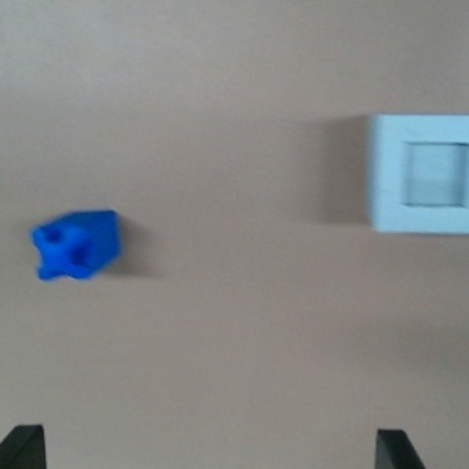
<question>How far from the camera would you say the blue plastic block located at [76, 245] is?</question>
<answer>0.468 m</answer>
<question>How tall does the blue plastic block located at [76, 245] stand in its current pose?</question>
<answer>0.086 m</answer>
